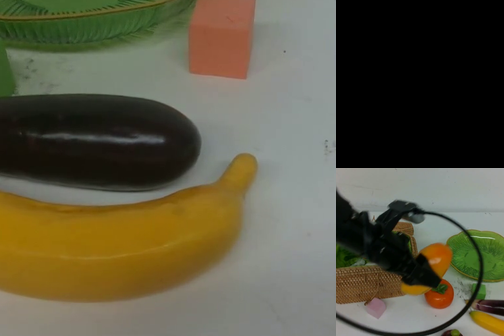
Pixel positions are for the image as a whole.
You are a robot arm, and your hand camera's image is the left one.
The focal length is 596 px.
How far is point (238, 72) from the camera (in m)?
0.353
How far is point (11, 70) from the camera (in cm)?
33.7
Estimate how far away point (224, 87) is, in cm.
35.2
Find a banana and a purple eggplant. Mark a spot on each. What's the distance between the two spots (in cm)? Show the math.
Banana: pixel (38, 232), depth ≈ 23.4 cm
Purple eggplant: pixel (58, 140), depth ≈ 27.0 cm
Offset in the image plane ≈ 3.6 cm
Depth offset = 27.0 - 23.4 = 3.6 cm
Distance = √(offset in the image plane² + depth offset²) = √(3.6² + 3.6²) = 5.1 cm
